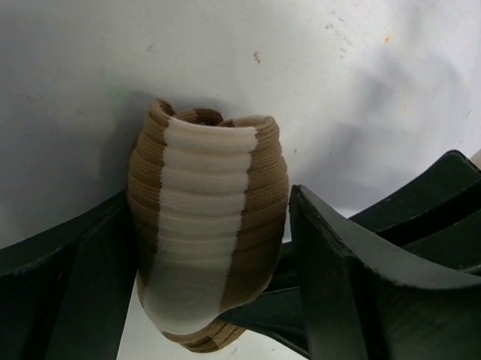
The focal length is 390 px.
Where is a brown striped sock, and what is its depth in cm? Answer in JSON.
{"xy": [209, 186], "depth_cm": 12.2}
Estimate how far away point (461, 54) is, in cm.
31.6
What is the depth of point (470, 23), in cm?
30.4
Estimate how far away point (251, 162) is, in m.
0.125
